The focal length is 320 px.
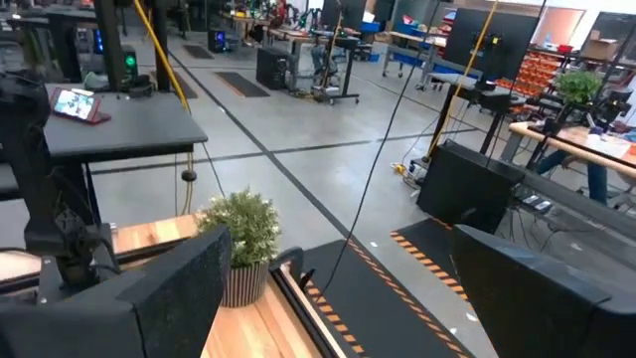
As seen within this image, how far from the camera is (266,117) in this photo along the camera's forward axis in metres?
4.23

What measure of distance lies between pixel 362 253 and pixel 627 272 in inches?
75.54

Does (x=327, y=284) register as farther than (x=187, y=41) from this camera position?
No

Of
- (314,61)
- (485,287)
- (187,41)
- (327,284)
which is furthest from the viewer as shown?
(187,41)

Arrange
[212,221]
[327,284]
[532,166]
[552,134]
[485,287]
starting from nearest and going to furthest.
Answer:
1. [485,287]
2. [212,221]
3. [327,284]
4. [552,134]
5. [532,166]

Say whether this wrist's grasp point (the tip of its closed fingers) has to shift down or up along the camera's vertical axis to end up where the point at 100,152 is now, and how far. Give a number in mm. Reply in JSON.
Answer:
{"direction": "up", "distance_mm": 94}

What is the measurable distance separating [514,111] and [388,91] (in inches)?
131.40

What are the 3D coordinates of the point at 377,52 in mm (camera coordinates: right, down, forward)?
(1170, -2427, 6076)

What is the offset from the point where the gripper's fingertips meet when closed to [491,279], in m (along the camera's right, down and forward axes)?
(0.038, 0.009, -0.022)

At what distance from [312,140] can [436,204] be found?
1654mm

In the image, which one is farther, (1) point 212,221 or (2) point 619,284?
(2) point 619,284

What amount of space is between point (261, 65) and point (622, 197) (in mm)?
4837

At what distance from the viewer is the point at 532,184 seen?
222.4 cm

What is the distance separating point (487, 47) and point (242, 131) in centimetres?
254.9

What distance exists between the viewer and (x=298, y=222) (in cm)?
239.1

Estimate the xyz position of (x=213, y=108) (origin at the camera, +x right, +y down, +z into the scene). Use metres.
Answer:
(-1.346, -0.944, 4.240)

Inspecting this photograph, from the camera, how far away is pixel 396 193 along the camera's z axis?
9.769 feet

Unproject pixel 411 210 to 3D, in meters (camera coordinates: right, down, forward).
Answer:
(0.831, 0.256, 2.770)

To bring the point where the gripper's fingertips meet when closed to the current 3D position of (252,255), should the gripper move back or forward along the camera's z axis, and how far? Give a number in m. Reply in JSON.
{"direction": "forward", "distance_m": 0.484}

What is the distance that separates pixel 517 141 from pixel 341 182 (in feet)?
4.73

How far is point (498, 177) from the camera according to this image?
219.7cm

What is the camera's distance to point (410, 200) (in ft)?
9.53

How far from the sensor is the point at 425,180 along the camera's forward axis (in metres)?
2.70

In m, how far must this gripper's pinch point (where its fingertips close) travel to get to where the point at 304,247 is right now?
2.10

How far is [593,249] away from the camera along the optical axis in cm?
248.3

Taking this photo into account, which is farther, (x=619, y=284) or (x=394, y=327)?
(x=619, y=284)

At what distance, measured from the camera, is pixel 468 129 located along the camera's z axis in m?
4.67
